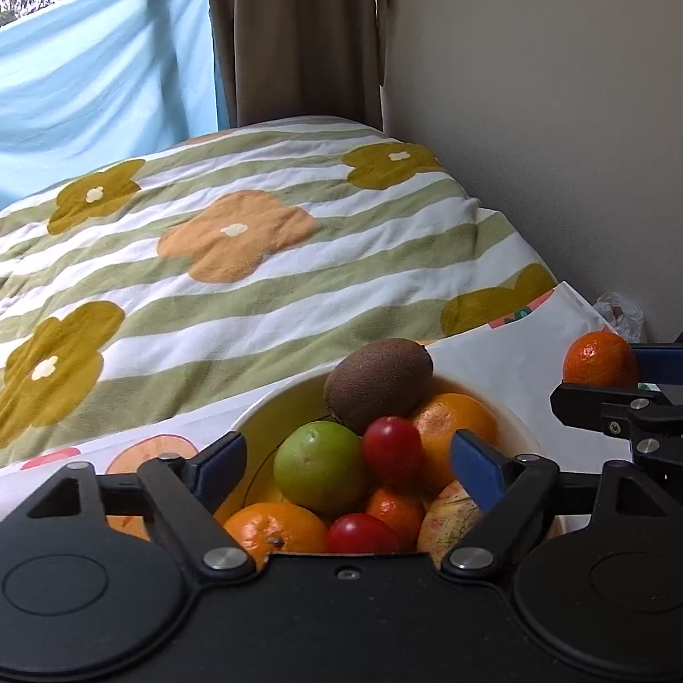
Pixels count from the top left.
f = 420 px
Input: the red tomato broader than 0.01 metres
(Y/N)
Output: Y
